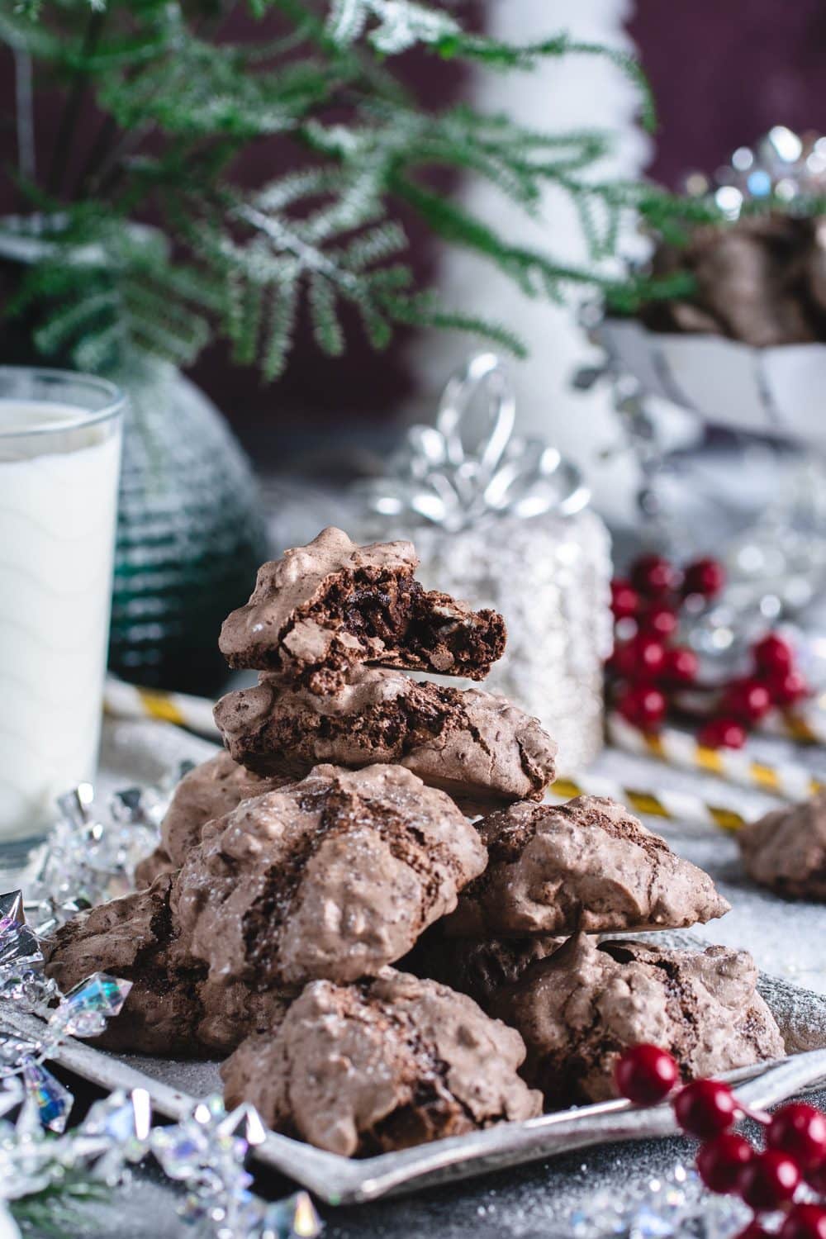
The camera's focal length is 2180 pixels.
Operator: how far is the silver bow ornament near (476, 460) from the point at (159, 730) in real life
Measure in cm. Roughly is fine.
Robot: Just about 11 centimeters.
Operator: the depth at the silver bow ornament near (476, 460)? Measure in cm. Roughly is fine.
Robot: Depth: 59 centimeters.
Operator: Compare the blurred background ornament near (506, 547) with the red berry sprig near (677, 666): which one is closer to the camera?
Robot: The blurred background ornament is closest.
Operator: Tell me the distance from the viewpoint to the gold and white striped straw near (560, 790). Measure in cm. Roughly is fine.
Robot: 54 centimeters from the camera.
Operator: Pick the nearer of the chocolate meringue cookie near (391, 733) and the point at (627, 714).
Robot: The chocolate meringue cookie near (391, 733) sits closer.
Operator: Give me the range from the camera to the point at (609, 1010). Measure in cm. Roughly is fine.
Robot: About 40 centimeters from the camera.
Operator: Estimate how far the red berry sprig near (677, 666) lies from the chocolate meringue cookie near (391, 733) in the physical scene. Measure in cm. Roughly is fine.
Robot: They're about 24 centimeters apart.
